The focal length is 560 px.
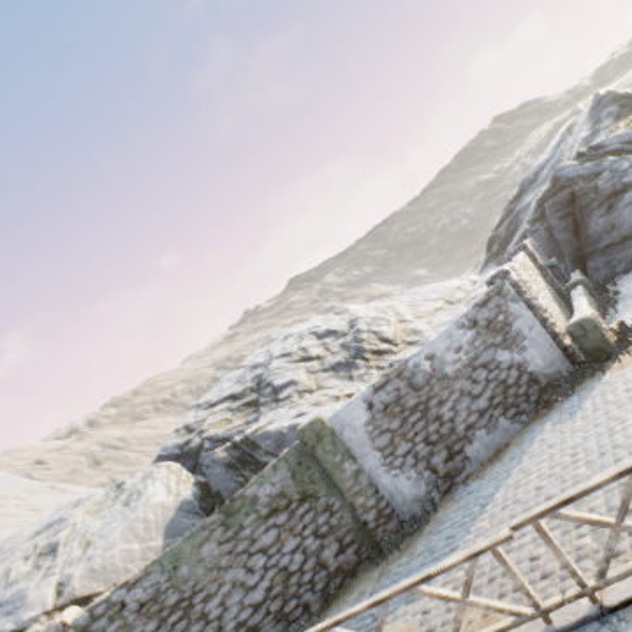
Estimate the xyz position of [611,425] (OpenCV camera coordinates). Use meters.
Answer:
(5.31, 1.95, 9.56)

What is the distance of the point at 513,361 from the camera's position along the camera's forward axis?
13110mm

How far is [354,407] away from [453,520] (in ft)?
10.6

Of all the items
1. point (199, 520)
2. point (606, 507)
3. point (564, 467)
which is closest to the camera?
point (606, 507)

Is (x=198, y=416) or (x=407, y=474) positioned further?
(x=198, y=416)

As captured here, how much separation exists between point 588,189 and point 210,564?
1824 cm

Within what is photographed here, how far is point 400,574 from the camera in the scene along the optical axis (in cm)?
1048

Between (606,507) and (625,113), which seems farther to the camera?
(625,113)

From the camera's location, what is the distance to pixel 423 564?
10165mm

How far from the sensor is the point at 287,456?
12.5 m

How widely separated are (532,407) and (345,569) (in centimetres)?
562

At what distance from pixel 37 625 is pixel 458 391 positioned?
412 inches

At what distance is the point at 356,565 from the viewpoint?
12.2m

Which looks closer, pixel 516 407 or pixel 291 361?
pixel 516 407

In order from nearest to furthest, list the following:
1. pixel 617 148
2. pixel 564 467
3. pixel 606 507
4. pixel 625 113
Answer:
pixel 606 507
pixel 564 467
pixel 617 148
pixel 625 113

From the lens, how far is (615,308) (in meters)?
15.7

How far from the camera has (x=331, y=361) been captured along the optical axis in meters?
21.0

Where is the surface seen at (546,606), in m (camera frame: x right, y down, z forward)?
(2.63, 3.29, 6.15)

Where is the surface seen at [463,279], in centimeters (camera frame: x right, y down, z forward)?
(775, -190, 2837)

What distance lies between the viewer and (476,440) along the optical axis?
502 inches

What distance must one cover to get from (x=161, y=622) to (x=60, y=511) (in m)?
8.40

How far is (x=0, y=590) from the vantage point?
1486cm

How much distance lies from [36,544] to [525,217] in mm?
25307
